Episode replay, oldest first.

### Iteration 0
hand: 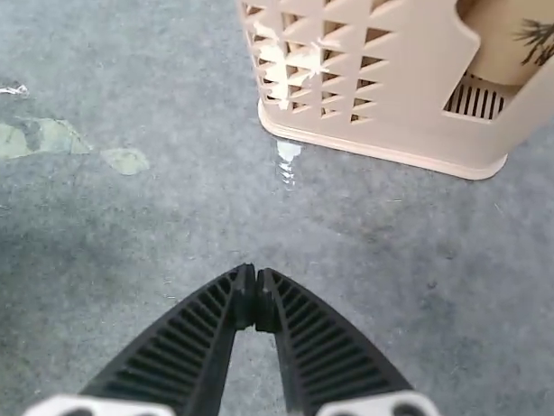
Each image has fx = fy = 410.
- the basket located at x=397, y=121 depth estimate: 19.2 cm
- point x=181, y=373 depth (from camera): 8.6 cm
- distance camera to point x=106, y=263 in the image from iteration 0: 22.9 cm

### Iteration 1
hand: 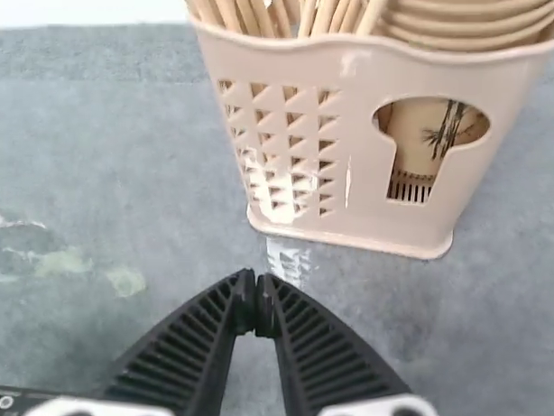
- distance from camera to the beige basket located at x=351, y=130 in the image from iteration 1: 18.4 cm
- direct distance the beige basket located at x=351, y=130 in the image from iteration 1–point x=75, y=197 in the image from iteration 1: 23.8 cm

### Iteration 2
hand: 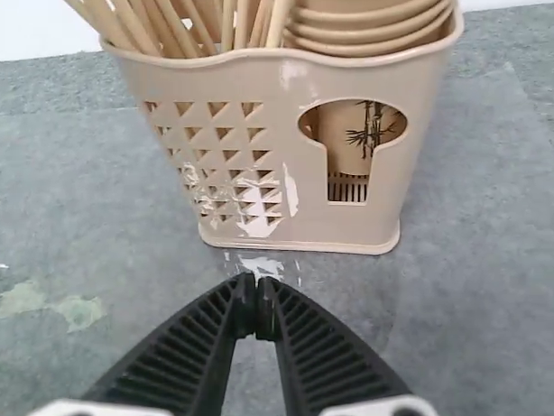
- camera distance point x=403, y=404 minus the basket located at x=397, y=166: -12.4 cm
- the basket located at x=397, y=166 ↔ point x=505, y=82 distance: 22.9 cm
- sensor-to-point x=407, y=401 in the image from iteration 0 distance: 7.5 cm

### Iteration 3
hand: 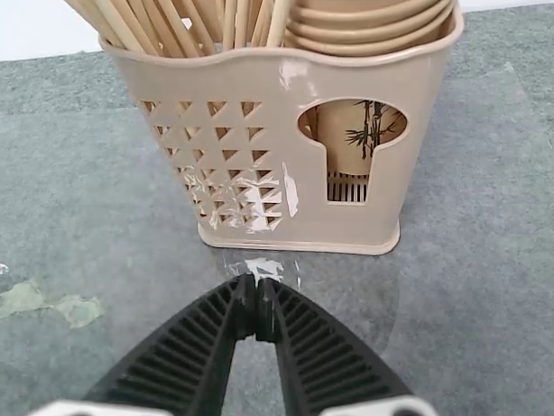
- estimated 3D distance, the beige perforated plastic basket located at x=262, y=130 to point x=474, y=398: 18.2 cm
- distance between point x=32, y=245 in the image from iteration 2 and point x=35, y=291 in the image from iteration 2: 3.9 cm

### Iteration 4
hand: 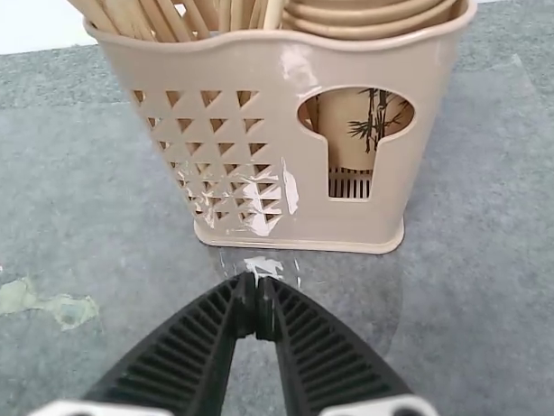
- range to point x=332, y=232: 25.0 cm
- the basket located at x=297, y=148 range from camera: 18.6 cm
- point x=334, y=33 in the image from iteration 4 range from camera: 13.8 cm
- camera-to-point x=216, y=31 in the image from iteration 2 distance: 21.5 cm
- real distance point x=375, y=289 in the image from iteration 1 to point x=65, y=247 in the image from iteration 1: 22.0 cm
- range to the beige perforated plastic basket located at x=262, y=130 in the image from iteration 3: 18.6 cm
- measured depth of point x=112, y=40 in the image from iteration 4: 14.7 cm
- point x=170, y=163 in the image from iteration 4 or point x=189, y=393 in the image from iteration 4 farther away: point x=170, y=163 in the image from iteration 4
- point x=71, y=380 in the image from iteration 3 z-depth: 24.8 cm
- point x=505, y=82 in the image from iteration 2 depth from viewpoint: 35.4 cm
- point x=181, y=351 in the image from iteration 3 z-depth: 9.5 cm
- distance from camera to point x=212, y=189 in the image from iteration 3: 23.7 cm
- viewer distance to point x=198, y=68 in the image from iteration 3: 15.9 cm
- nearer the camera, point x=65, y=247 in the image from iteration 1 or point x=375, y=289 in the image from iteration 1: point x=375, y=289 in the image from iteration 1
